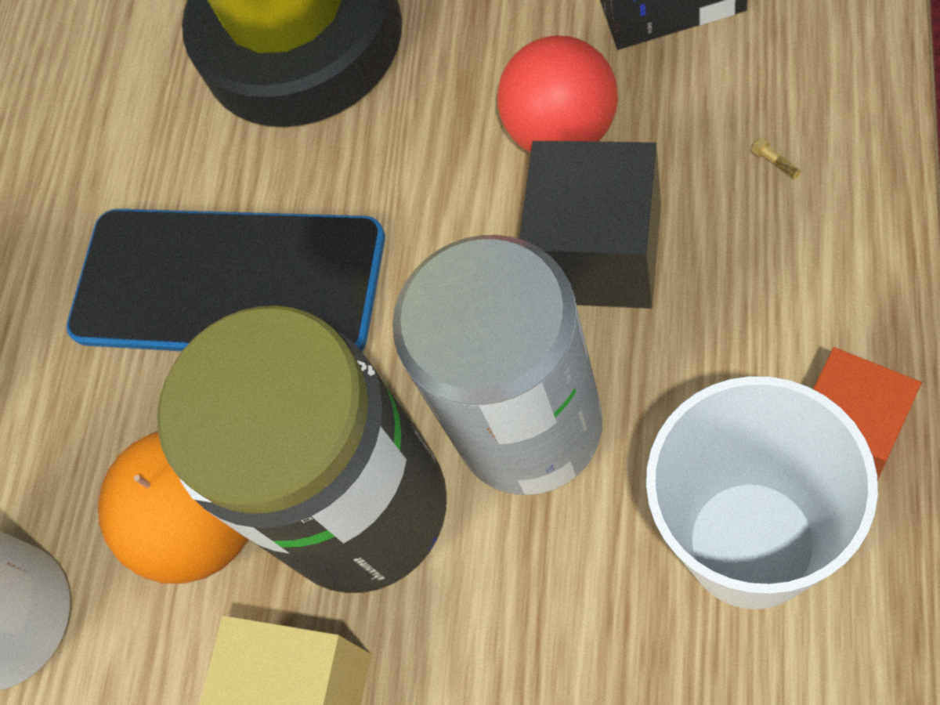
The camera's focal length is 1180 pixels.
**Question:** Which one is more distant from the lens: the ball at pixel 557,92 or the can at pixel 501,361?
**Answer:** the ball

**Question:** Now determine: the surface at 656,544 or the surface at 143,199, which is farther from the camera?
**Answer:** the surface at 143,199

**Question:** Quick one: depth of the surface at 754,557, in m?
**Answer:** about 0.480 m

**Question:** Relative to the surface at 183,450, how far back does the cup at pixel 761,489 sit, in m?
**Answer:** about 0.093 m

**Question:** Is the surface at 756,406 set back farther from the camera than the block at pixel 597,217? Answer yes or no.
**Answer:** no

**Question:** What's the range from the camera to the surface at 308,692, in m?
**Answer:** about 0.447 m

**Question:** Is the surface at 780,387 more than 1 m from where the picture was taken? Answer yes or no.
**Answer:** no

